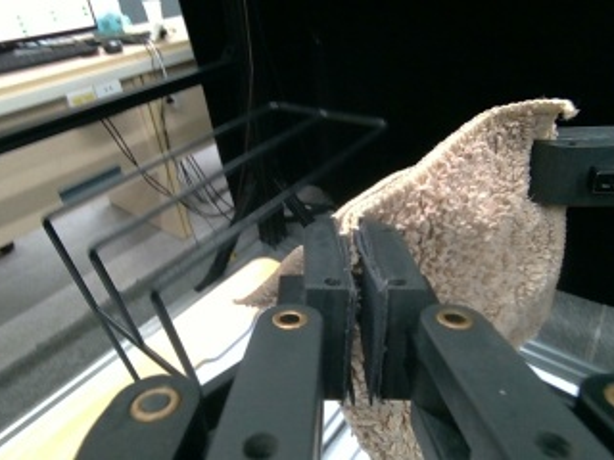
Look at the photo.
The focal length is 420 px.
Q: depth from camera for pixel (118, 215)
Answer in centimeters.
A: 189.7
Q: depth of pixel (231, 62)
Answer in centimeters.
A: 124.4
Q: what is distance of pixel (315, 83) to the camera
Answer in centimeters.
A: 140.3
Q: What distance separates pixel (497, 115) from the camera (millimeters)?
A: 147
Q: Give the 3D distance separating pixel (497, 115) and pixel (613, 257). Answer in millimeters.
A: 1212
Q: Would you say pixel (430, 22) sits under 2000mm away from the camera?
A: Yep
